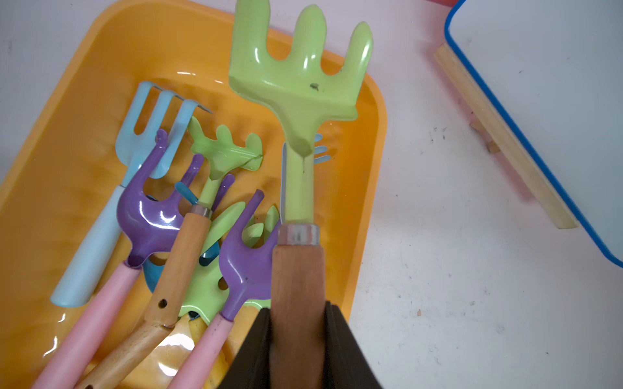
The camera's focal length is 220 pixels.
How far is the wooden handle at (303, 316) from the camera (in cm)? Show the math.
True size ~ 2.1 cm
Endpoints: (271, 316), (324, 317)
Size in pixels = sqrt((324 - 271)**2 + (317 - 316)**2) = 53 px
Depth = focal length * true size / size in pixels = 220 * 2.1 / 53 = 8.7 cm
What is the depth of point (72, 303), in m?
0.182
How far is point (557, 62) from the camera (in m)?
0.186
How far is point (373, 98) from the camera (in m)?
0.186
